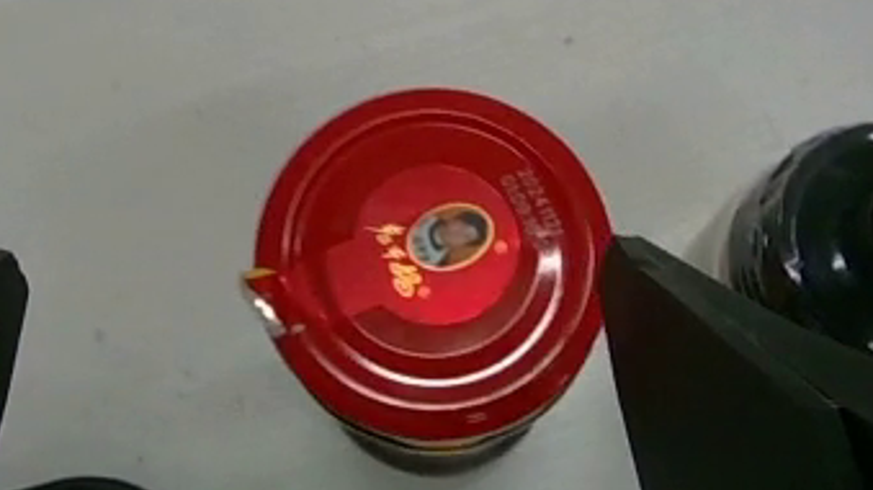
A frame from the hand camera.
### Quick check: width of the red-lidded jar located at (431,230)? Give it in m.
approximately 0.065 m

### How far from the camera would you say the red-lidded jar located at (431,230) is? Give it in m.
approximately 0.184 m

